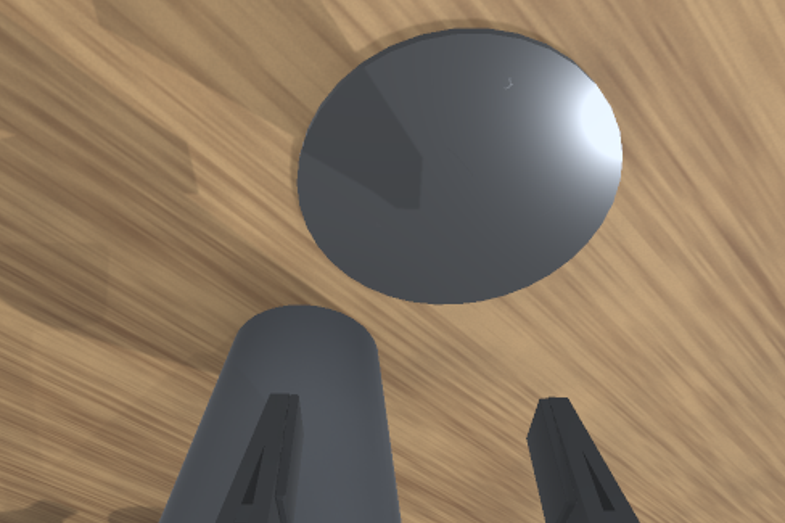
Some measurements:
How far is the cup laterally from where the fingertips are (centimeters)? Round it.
left: 2 cm
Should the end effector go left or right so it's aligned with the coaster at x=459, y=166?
right
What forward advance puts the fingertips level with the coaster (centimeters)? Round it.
around 5 cm
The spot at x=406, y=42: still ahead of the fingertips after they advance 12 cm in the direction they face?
nope
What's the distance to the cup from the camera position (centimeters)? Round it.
around 14 cm
